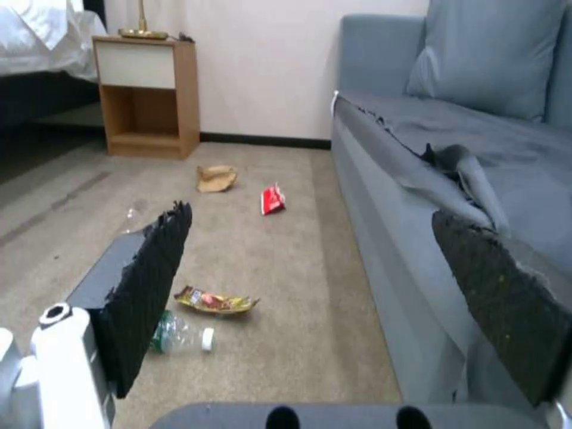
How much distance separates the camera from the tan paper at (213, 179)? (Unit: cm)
125.5
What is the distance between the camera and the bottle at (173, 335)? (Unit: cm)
61.7
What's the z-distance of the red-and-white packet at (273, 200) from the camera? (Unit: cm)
113.3
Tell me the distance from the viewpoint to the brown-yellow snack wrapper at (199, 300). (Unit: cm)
70.2
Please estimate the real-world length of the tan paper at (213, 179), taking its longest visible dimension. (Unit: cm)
16.6
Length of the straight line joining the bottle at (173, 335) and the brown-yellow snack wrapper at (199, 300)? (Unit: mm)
98
